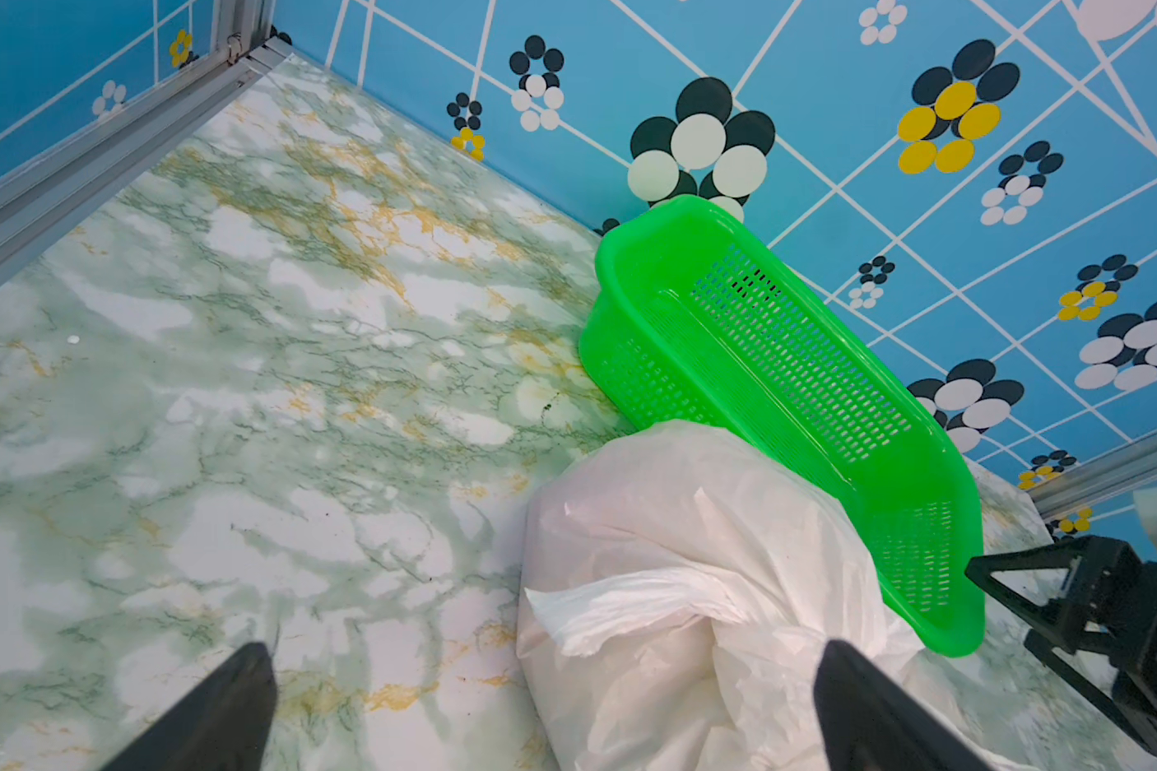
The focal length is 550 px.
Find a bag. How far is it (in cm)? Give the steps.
Position in the image: (697, 564)
Edge pixels: (558, 762), (875, 575)
Span in the image = √((875 − 558)² + (762 − 575)²) = 368 px
Real span ≈ 17.6 cm
Depth = focal length × real span / span in the image = 550 × 17.6 / 368 = 26.3 cm
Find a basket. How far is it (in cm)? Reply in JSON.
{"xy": [713, 341], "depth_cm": 59.9}
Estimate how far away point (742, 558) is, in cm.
26.4
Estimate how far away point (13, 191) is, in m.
0.360
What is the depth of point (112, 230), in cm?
33.7
